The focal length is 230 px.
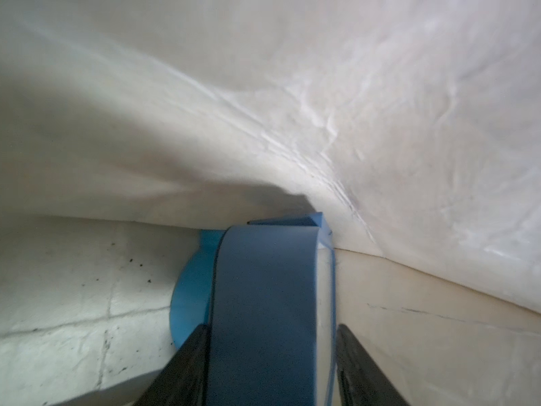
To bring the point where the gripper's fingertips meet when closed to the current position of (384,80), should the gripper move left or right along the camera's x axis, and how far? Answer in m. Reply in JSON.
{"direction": "right", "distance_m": 0.026}

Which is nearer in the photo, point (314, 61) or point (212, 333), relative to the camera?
point (314, 61)

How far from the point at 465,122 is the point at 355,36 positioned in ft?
0.11

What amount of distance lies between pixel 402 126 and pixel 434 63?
15mm

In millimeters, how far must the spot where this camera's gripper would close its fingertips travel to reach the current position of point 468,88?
97

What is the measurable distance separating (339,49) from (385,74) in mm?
12

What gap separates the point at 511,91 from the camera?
0.05 metres

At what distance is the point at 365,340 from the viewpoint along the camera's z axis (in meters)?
0.30

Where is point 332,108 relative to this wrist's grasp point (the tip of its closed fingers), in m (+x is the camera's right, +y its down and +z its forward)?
(0.016, -0.075, -0.036)

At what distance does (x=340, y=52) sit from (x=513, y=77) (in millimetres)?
34

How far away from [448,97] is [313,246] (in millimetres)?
52

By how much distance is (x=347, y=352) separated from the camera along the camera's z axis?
0.259ft

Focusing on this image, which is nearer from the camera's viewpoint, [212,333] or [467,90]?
[467,90]

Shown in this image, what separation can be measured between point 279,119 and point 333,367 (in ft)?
0.56

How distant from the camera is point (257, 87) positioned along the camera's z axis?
2.16 inches

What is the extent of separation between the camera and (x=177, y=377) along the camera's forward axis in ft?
0.21

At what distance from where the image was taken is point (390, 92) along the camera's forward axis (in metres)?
0.05

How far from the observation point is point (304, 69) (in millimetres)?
51

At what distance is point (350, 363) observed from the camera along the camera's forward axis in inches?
2.96

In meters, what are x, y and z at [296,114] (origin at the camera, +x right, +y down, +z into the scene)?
(0.007, -0.022, 0.062)

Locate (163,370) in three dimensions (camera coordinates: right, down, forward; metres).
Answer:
(-0.033, 0.048, 0.068)

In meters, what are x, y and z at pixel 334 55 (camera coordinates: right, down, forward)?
(0.014, -0.029, 0.048)

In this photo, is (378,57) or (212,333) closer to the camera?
(378,57)

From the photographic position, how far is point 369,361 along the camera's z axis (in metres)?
0.07
